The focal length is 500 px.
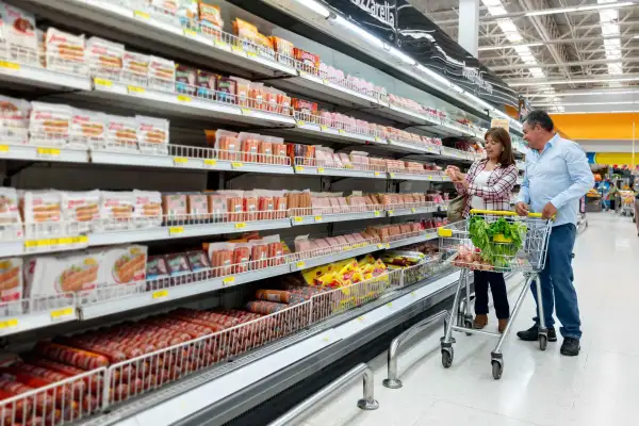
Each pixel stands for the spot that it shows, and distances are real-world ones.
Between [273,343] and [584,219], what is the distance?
15321 mm

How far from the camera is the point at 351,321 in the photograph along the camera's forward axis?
3266mm

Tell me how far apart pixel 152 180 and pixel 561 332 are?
3070mm

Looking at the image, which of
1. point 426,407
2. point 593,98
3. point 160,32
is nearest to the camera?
point 160,32

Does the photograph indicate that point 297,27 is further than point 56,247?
Yes

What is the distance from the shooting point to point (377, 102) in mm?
4148

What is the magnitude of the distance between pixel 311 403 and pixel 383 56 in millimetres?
3243

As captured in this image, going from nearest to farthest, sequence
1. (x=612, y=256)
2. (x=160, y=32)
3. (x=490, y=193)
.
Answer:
1. (x=160, y=32)
2. (x=490, y=193)
3. (x=612, y=256)

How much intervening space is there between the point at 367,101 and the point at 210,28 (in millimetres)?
1864

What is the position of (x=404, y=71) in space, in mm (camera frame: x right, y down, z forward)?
(830, -1383, 4938)

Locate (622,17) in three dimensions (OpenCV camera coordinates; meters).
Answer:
(8.61, -5.55, 14.31)

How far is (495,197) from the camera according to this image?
3930mm

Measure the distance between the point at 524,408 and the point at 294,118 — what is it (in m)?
2.14

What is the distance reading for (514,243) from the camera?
3.13 m

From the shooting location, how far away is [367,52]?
168 inches

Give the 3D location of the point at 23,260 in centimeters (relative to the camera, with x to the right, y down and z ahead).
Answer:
(-113, 18, 192)

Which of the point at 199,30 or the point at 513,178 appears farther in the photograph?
the point at 513,178

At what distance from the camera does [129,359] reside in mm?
2047

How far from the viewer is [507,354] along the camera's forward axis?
3648mm

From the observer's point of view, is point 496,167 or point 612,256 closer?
point 496,167

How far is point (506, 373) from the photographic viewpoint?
10.8 feet

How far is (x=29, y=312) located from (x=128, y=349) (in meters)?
0.47

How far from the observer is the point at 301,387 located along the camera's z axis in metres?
3.09
